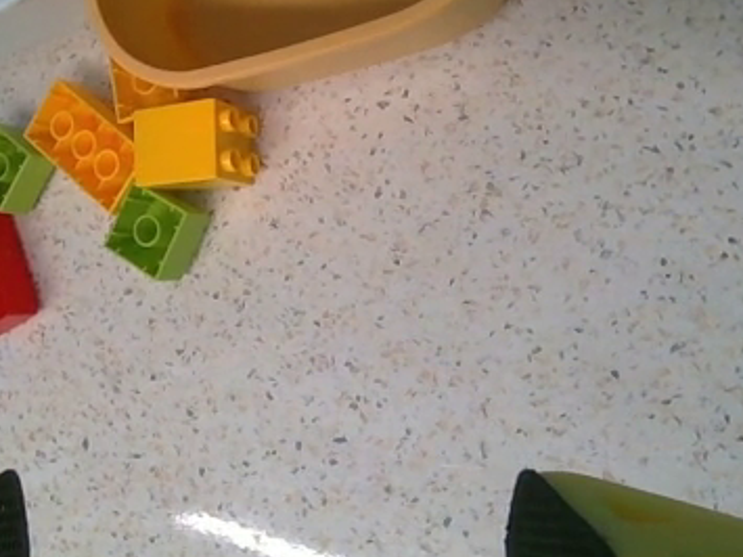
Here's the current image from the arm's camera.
[request] To slide the small green brick at (160, 229) toward the centre of the photo, which side of it should I push, left or right?
[reply] left
[request] With pixel x growing to the right, is the gripper's x-coordinate smaller or larger than the small green brick at (160, 229)'s in the camera image?
[reply] larger
[request] After spinning the image a full circle, would the yellow brick at (193, 145) lie left or right of centre?
[reply] left
